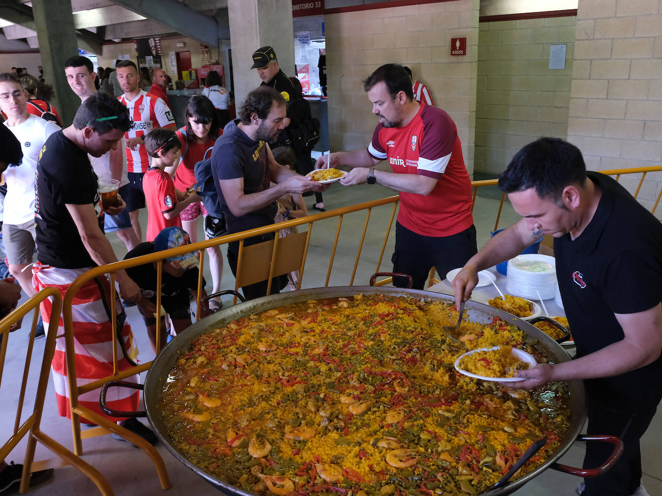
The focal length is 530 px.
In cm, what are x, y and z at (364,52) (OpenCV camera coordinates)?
(60, -349, 943)

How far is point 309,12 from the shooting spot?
391 inches

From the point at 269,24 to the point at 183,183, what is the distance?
4328 mm

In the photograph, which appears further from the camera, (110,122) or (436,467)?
(110,122)

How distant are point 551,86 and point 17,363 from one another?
8558 millimetres

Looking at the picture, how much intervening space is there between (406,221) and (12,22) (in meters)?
20.9

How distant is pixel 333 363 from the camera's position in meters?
2.20

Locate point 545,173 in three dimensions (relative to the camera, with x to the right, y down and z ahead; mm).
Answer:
(703, -246, 1715)

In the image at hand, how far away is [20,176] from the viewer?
4108mm

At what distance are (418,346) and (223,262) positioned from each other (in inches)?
153

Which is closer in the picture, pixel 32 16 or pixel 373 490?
pixel 373 490

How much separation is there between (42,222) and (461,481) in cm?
249

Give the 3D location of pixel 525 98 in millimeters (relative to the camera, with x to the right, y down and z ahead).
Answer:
(3434, -2644, 9234)

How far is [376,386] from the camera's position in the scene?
2.04 m

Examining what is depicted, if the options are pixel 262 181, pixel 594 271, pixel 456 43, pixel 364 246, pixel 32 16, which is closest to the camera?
pixel 594 271

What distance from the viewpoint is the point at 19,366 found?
408 centimetres

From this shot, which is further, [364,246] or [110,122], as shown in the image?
[364,246]

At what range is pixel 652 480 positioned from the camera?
9.08 feet

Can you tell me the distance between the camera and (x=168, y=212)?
4.34 meters

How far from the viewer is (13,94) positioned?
423 cm

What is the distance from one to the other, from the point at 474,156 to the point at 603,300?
904 cm

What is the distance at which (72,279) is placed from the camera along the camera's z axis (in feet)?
9.70

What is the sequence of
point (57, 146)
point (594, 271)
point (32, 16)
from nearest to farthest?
point (594, 271) → point (57, 146) → point (32, 16)
